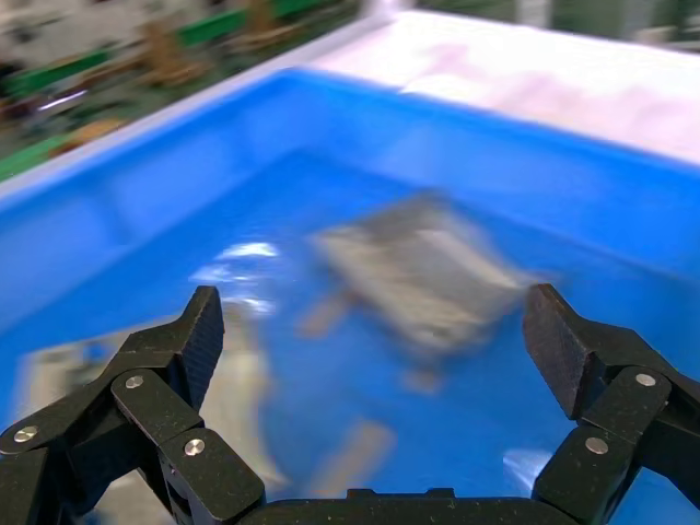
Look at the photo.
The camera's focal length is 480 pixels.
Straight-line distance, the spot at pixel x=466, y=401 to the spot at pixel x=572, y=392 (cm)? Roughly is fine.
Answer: 14cm
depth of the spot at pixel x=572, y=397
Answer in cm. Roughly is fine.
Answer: 12cm or so.
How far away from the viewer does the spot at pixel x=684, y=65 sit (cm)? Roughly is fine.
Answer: Roughly 58cm.
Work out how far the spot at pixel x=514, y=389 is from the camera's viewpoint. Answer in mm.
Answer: That's 256mm.
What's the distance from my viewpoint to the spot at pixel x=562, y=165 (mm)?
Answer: Around 337mm.
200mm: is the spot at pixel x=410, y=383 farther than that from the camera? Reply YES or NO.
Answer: YES
